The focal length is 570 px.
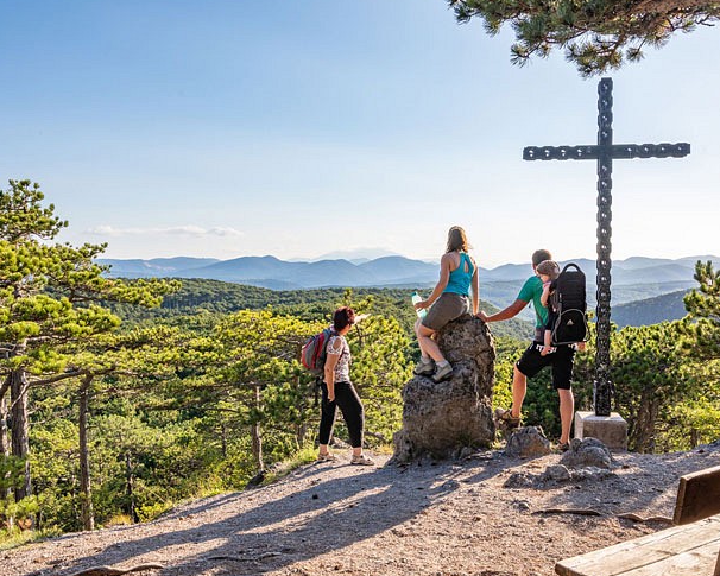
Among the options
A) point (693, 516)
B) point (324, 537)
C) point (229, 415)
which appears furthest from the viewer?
point (229, 415)

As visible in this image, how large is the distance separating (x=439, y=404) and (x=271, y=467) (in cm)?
331

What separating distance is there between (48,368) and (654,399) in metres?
13.3

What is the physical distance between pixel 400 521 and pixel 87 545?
2.63 m

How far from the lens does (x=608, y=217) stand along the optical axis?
23.7ft

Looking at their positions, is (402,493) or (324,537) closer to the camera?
(324,537)

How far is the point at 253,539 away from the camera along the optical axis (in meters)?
4.29

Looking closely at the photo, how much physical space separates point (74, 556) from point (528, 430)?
4.38 m

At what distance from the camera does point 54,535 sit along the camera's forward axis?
292 inches

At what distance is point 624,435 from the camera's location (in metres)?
6.57

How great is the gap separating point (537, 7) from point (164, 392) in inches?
574

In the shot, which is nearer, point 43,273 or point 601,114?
point 601,114

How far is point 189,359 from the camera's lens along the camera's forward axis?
15043 millimetres

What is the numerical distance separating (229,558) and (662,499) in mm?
3426

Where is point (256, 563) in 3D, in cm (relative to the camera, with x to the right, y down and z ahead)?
(-68, 181, 368)

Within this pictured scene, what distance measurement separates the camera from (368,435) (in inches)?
591

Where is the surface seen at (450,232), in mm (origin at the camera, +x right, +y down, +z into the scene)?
(952, -582, 5952)

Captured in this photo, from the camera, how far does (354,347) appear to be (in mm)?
15062

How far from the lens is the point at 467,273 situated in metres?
6.03

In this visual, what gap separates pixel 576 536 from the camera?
12.8ft

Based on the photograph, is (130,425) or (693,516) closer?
(693,516)

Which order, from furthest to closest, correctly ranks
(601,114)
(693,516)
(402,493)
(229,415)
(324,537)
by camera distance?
(229,415) → (601,114) → (402,493) → (324,537) → (693,516)

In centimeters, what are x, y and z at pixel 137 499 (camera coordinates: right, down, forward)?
(-1175, 1117, 2962)
